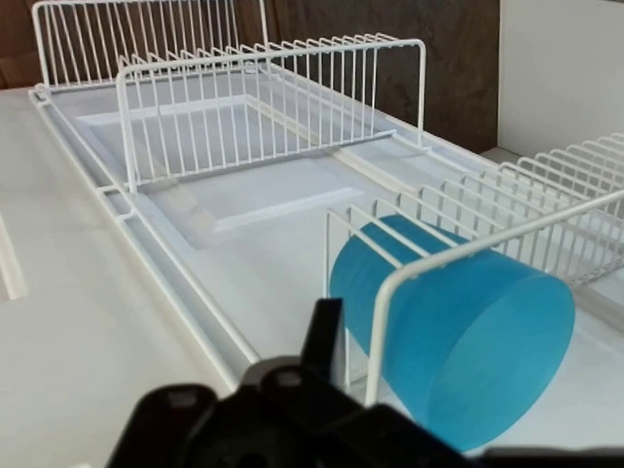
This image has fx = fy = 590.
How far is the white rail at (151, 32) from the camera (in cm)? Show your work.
Real span ≈ 32.2 cm
Edge pixels: (37, 47), (265, 18)
Apparent span = √((265 - 37)² + (47 - 18)²) = 230 px
Distance from the camera = focal length × real span / apparent span = 590 × 32.2 / 230 = 82.6 cm
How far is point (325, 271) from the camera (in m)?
0.412
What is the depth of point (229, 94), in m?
0.782
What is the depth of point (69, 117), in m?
0.666
